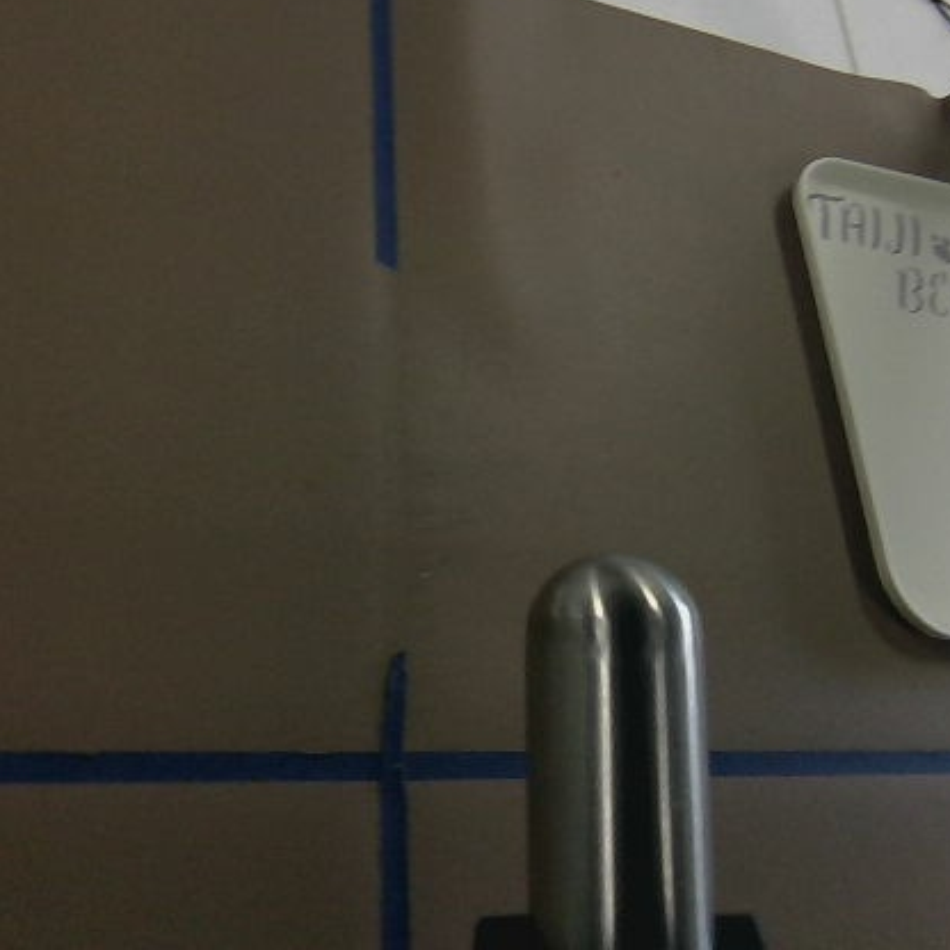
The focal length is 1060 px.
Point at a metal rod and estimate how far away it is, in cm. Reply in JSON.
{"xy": [617, 711], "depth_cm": 13.3}
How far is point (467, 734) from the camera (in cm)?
38.4
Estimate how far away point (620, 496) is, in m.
0.452
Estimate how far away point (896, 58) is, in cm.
86.4
